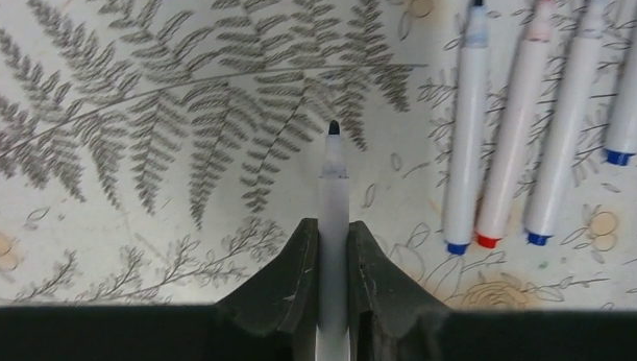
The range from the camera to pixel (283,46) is 14.7 centimetres.
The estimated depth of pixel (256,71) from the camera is 15.0 centimetres.
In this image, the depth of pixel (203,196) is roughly 16.5 centimetres.
